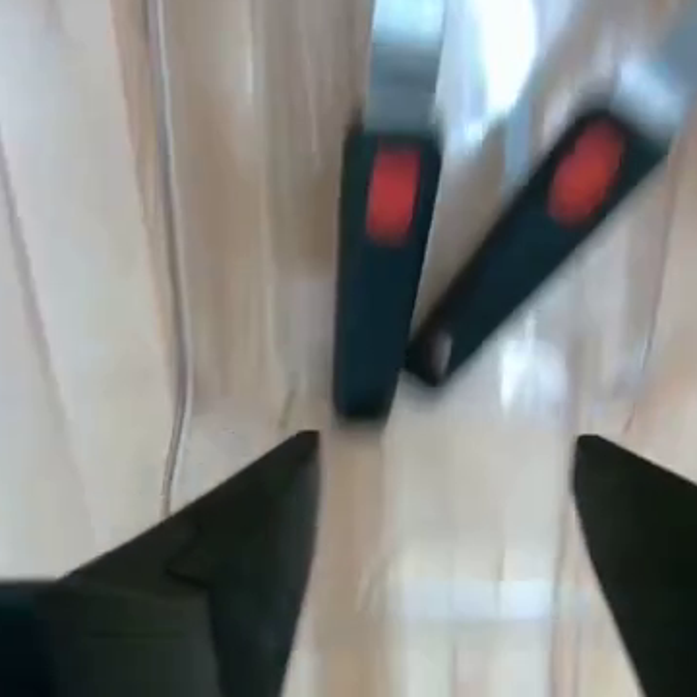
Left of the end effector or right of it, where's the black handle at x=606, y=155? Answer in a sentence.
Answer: To bring the tool in line with the black handle at x=606, y=155, nudge it right.
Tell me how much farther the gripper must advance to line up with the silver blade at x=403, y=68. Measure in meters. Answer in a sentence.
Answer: The forward distance from the fingertips along the tool axis to the silver blade at x=403, y=68 is 0.073 meters.
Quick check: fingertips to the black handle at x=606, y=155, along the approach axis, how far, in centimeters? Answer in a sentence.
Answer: Measured along the approach axis, the fingertips are short of the black handle at x=606, y=155 by 7.0 centimeters.
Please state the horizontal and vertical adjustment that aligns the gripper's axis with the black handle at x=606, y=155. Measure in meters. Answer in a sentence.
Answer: In the tool frame, pointing the fingers straight at the black handle at x=606, y=155 calls for a shift of 0.044 meters to the right and 0.046 meters up.
